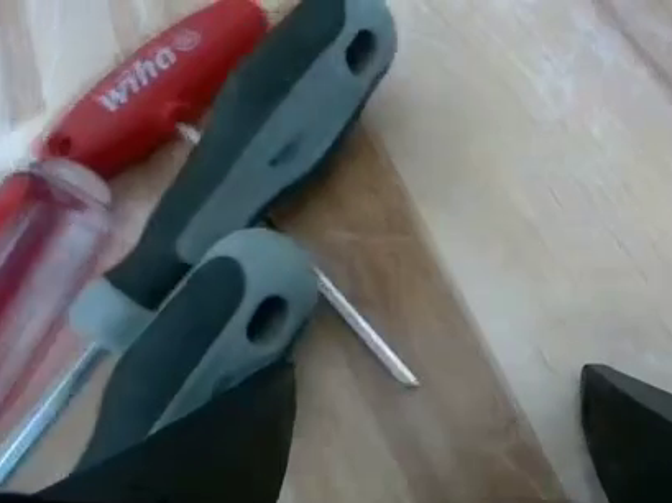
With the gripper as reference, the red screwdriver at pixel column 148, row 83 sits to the left.
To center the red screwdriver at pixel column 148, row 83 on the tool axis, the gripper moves 0.07 metres left and 0.06 metres up.
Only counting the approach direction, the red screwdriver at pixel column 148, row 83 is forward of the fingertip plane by 0.05 metres.
